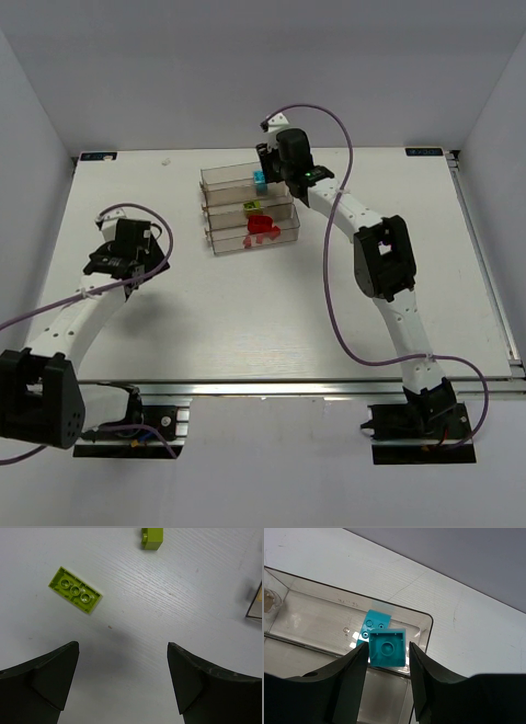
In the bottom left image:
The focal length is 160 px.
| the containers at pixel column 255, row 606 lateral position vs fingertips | Right 19.4 cm |
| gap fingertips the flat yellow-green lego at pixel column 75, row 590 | 12.1 cm |
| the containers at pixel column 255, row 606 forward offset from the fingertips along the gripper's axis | 9.3 cm |
